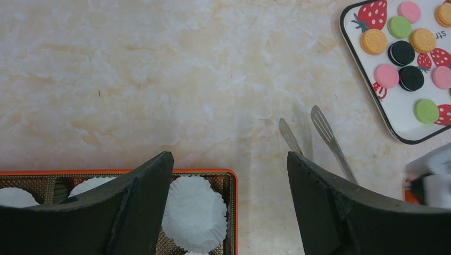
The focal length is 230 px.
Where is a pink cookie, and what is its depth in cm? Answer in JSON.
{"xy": [385, 73], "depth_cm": 40.4}
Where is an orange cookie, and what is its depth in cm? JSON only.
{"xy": [373, 39], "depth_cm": 40.4}
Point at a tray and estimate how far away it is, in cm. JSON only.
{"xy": [395, 100], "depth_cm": 40.3}
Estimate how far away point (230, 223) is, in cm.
29.5
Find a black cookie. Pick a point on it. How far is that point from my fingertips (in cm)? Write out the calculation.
Where the fingertips would meet: at (229, 157), depth ≈ 14.9 cm
Black cookie: at (410, 74), depth ≈ 40.5 cm
Forward = object depth − fingertip depth = 40.5 − 14.9 = 25.6 cm
Right of the fingertips ≈ 32.4 cm
Down from the fingertips ≈ -11.4 cm
Total distance = √(forward² + right² + down²) = √(25.6² + 32.4² + (-11.4)²) = 42.8 cm
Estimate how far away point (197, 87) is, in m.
0.348
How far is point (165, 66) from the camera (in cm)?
34.6
